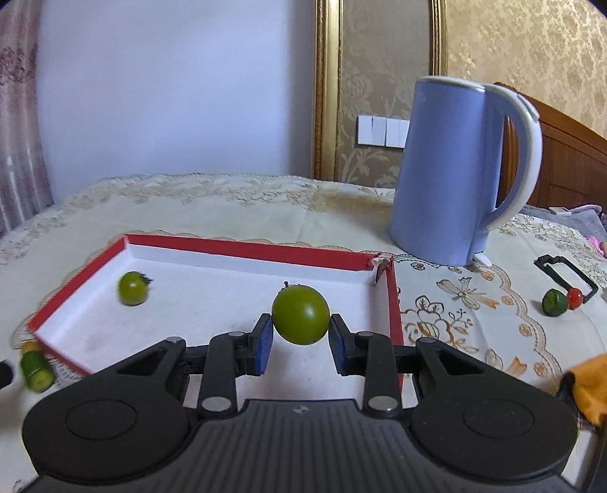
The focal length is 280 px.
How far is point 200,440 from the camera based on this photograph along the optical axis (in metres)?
0.044

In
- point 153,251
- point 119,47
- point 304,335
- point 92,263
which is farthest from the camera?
point 119,47

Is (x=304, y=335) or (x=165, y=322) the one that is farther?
(x=165, y=322)

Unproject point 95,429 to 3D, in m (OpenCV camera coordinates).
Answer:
(-0.043, 0.037, 0.039)

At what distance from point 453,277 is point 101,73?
125.7cm

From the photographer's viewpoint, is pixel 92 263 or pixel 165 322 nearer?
pixel 165 322

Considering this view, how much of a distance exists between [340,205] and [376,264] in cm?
23.2

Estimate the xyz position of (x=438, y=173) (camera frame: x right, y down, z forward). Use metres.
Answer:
(0.160, -0.093, 0.293)

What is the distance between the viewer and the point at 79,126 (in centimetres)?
81.0

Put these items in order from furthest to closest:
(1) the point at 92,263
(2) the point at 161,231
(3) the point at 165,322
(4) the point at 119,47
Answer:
(4) the point at 119,47 > (2) the point at 161,231 > (1) the point at 92,263 > (3) the point at 165,322

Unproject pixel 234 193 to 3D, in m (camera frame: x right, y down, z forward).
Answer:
(-0.127, -0.114, 0.530)

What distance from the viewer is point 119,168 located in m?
0.913

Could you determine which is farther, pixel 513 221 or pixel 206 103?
pixel 206 103

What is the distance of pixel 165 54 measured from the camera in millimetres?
715

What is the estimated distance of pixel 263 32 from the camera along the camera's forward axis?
699mm

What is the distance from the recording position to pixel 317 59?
67.2 cm

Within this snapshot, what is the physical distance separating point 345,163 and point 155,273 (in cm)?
68.6

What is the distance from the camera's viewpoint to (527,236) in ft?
1.350

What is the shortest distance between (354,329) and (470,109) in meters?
0.267

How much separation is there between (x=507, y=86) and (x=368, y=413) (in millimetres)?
1142

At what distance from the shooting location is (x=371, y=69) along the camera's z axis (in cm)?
68.6

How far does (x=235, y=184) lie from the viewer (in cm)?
58.2

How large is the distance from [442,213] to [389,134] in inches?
22.60
